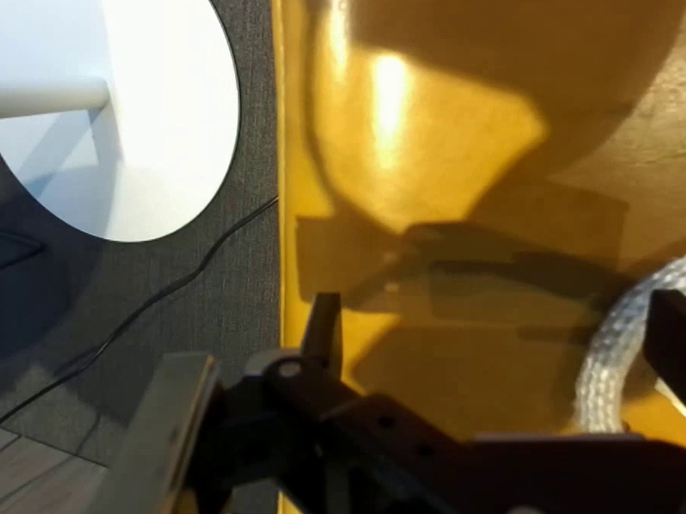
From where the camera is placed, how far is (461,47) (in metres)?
0.170

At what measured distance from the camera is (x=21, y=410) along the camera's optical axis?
151.4 cm

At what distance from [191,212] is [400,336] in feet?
3.134

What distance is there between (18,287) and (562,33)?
147.4cm

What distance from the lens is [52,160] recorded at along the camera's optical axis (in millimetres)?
1194

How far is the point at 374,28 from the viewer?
0.176 meters

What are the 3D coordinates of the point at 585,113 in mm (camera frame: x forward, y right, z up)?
(164, 73, 44)

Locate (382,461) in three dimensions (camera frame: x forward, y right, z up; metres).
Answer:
(0.084, 0.006, -0.031)

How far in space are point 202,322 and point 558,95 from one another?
110.5cm

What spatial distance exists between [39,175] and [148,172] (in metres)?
0.279

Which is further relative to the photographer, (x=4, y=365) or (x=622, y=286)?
(x=4, y=365)

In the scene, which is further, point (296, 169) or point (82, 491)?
point (82, 491)

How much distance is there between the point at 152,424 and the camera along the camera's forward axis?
99 millimetres

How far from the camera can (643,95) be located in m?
0.157

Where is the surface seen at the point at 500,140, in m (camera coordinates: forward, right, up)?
(0.175, 0.050, 0.037)

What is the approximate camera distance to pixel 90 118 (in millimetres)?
1120

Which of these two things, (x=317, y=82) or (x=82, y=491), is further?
(x=82, y=491)

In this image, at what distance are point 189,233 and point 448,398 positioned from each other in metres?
0.991

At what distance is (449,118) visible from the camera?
0.177 meters

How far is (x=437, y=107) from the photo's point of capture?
0.178m

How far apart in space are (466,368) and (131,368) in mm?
1250

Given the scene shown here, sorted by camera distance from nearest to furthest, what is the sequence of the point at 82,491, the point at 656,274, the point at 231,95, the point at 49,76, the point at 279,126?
the point at 656,274
the point at 279,126
the point at 231,95
the point at 49,76
the point at 82,491

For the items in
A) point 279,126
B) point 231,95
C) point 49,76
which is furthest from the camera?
point 49,76
